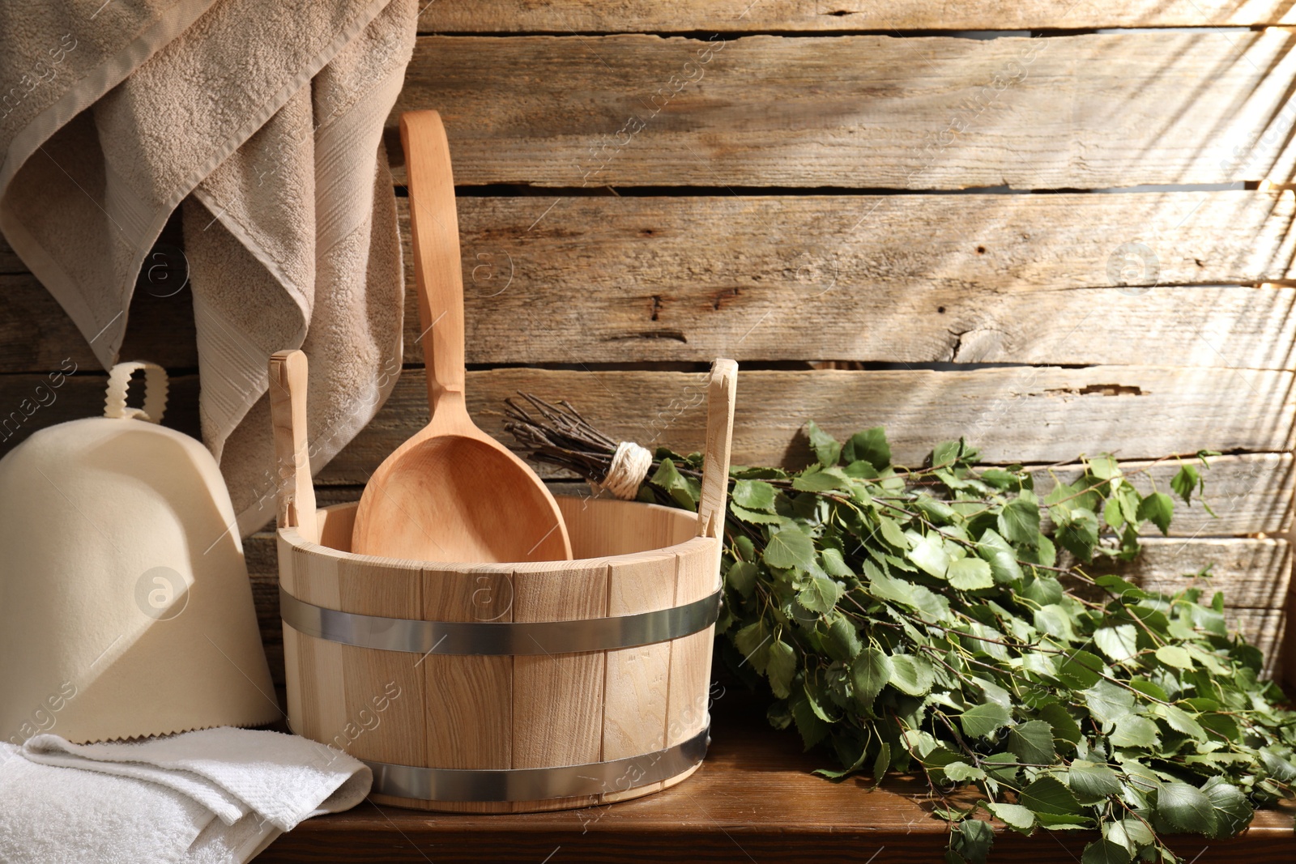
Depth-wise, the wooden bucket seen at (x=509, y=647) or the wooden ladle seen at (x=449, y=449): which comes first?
the wooden bucket
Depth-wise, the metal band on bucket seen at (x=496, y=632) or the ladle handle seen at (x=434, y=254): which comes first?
the metal band on bucket
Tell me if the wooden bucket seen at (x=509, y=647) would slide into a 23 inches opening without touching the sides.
yes
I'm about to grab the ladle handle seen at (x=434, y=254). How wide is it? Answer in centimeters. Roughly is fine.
3 centimeters
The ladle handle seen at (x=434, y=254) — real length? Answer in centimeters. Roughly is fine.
21 centimeters
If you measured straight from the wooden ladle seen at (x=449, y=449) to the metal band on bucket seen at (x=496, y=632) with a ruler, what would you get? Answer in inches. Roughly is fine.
8 inches
